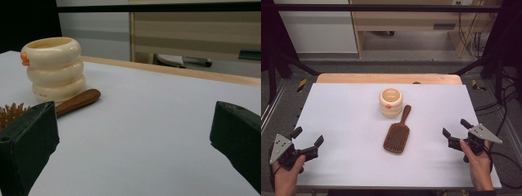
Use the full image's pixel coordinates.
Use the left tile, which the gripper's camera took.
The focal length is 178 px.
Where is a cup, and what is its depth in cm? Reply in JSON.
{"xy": [54, 68], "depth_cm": 29.1}
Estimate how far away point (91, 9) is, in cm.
118.5
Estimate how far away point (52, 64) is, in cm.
28.5
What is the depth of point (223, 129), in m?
0.09
